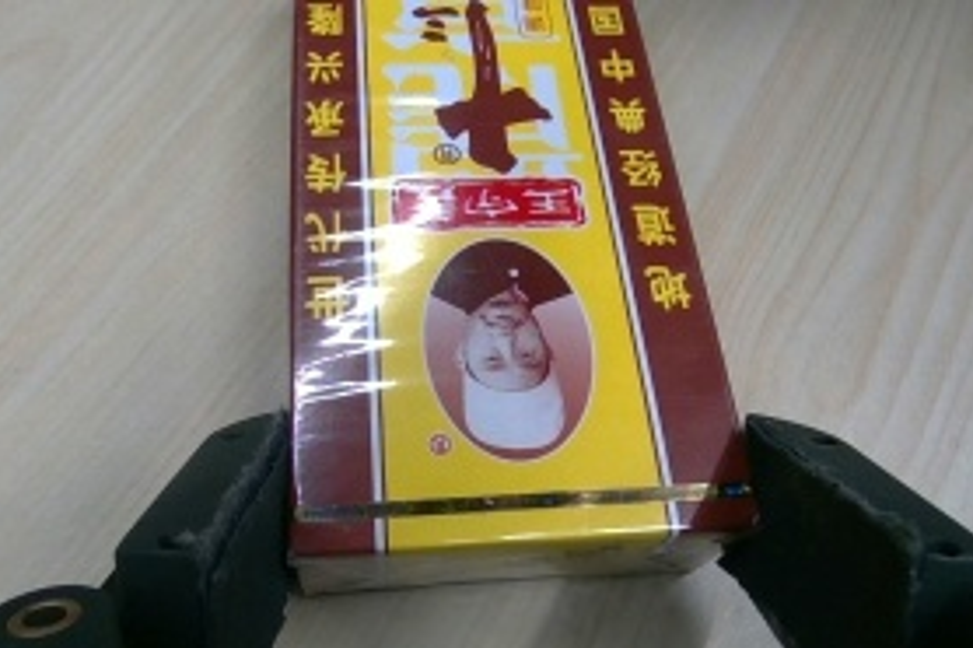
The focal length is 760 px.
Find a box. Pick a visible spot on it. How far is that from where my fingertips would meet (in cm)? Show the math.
Where the fingertips would meet: pixel (516, 471), depth ≈ 11.4 cm
Box: pixel (516, 429), depth ≈ 8.4 cm
Ahead = object depth - fingertip depth = 8.4 - 11.4 = -3.0 cm
Right of the fingertips ≈ -0.2 cm
Down from the fingertips ≈ -0.7 cm
Straight-line distance = √(ahead² + right² + down²) = √((-3.0)² + (-0.2)² + (-0.7)²) = 3.1 cm
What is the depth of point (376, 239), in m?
0.093
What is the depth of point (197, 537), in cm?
6.6
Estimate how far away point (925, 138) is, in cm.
15.3
